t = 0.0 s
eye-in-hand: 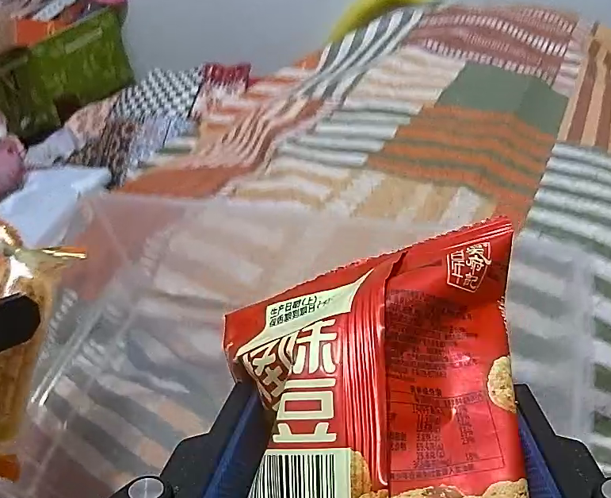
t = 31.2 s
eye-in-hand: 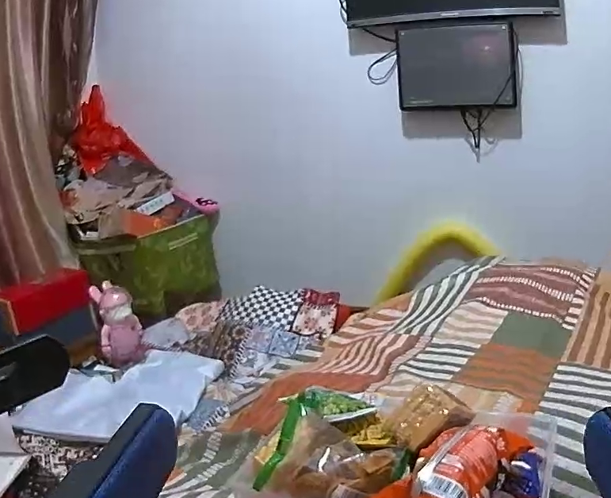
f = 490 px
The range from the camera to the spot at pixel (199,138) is two hundred six centimetres.
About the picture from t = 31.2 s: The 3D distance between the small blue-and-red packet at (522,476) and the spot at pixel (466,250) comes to one hundred forty-one centimetres.
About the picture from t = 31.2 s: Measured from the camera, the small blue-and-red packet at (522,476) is thirty-two centimetres away.
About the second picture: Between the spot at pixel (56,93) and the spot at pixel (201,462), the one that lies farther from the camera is the spot at pixel (56,93).
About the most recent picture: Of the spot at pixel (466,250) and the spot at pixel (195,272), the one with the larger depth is the spot at pixel (195,272).
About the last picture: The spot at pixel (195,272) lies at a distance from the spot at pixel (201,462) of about one hundred forty-four centimetres.
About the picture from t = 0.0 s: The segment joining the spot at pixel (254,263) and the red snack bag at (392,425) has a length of twenty centimetres.
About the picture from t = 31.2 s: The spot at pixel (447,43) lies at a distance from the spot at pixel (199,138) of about one hundred eleven centimetres.
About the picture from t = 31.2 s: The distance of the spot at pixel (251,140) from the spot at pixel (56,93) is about one hundred centimetres.
